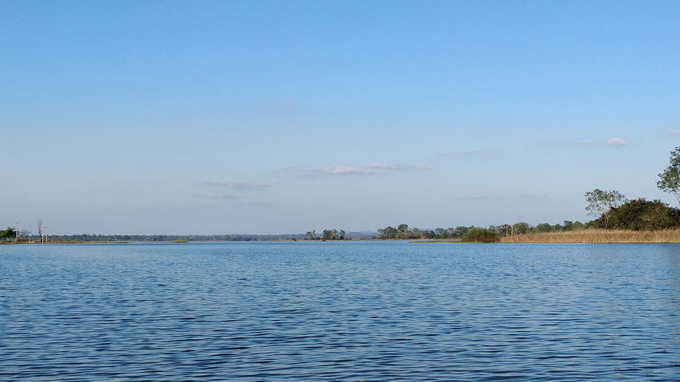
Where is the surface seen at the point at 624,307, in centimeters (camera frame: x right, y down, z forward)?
(953, 390, 2437)

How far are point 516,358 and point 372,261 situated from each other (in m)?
55.5

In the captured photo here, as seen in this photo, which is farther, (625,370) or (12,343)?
(12,343)

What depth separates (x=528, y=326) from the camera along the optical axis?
20.1 m

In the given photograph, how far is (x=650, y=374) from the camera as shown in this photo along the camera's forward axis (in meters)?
13.3

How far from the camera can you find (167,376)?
46.1 ft

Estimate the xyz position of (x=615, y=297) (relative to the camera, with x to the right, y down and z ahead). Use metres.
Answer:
(10.46, 4.06, 27.72)

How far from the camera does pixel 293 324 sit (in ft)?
70.5

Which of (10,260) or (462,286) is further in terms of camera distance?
(10,260)

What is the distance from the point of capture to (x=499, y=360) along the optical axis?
49.6ft

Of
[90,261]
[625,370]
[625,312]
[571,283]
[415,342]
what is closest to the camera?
[625,370]

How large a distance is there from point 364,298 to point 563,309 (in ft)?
27.9

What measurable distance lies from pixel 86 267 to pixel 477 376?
54669 mm

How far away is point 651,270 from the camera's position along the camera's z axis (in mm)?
44167

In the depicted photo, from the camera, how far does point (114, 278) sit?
46664 mm

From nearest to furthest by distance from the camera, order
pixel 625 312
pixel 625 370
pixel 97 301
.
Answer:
pixel 625 370 → pixel 625 312 → pixel 97 301

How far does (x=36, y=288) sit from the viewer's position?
121 feet

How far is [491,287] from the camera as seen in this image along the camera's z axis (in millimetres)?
34227

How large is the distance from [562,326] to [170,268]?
45825mm

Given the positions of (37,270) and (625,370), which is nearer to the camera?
(625,370)

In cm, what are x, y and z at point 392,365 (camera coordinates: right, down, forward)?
(104, 347, 1463)

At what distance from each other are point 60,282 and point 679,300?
1229 inches

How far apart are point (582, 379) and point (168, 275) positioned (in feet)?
129
